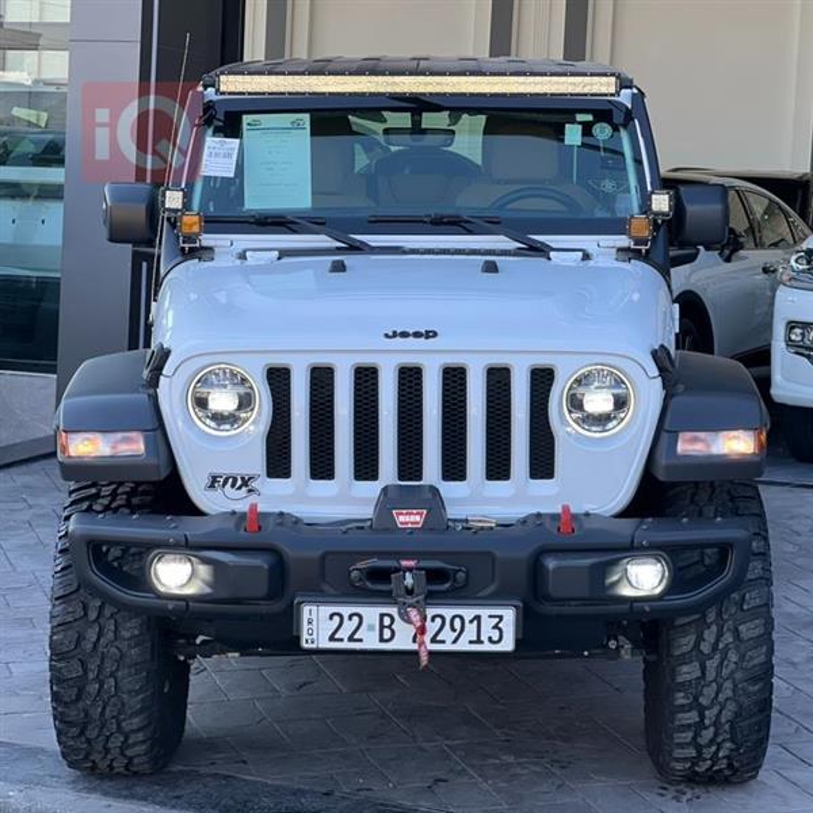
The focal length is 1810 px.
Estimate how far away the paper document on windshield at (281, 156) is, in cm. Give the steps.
Edges: (276, 113), (276, 210)
Actual size ≈ 31.5 cm
Apparent size = 210 - 113 = 97 px
Depth = focal length * actual size / apparent size = 1810 * 31.5 / 97 = 587.8 cm
